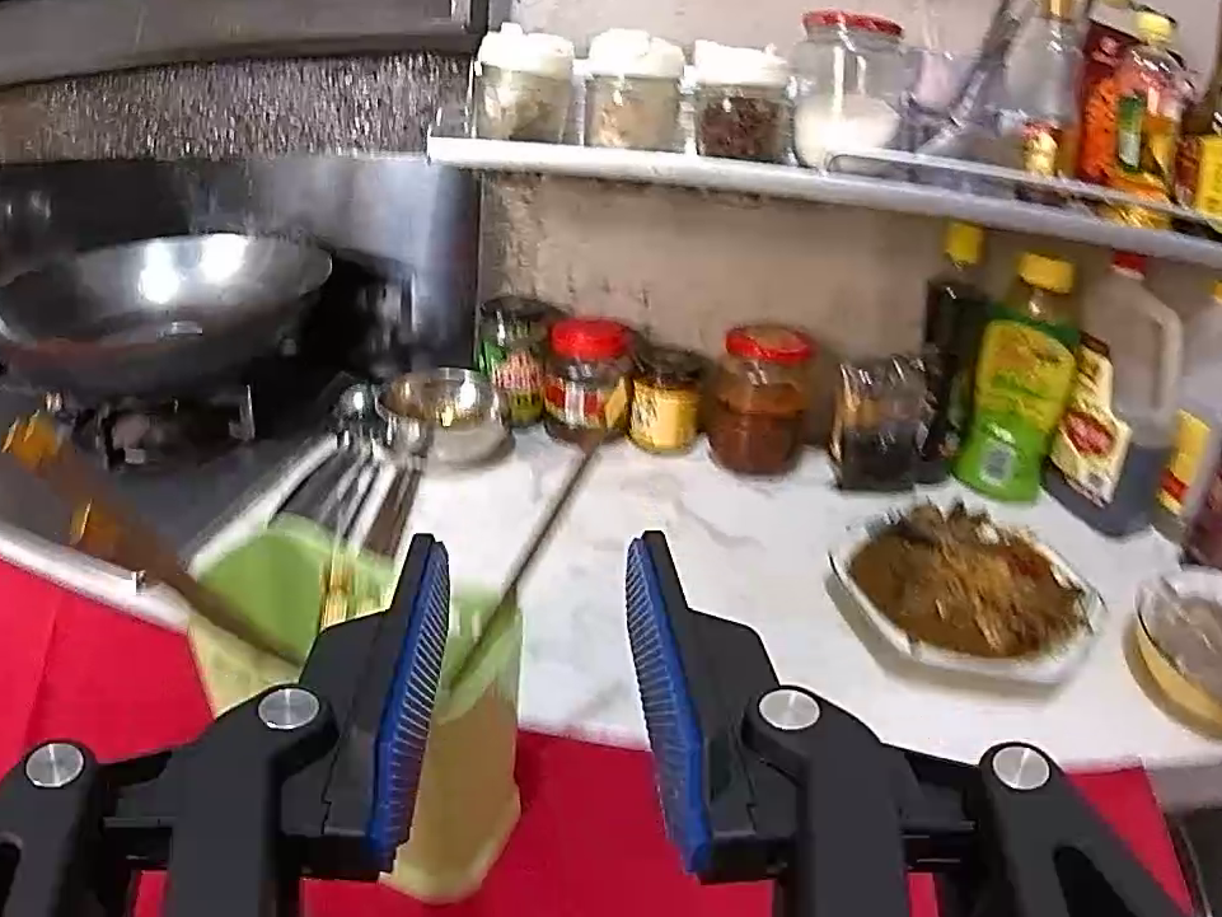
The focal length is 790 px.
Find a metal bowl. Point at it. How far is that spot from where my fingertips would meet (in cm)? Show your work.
Where the fingertips would meet: at (538, 581), depth ≈ 12.9 cm
Metal bowl: at (441, 417), depth ≈ 71.8 cm
Ahead = object depth − fingertip depth = 71.8 − 12.9 = 58.9 cm
Right of the fingertips ≈ -8.4 cm
Down from the fingertips ≈ 1.2 cm
Distance = √(ahead² + right² + down²) = √(58.9² + (-8.4)² + 1.2²) = 59.5 cm
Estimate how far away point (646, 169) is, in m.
0.60
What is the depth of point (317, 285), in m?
0.67
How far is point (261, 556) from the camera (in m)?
0.35
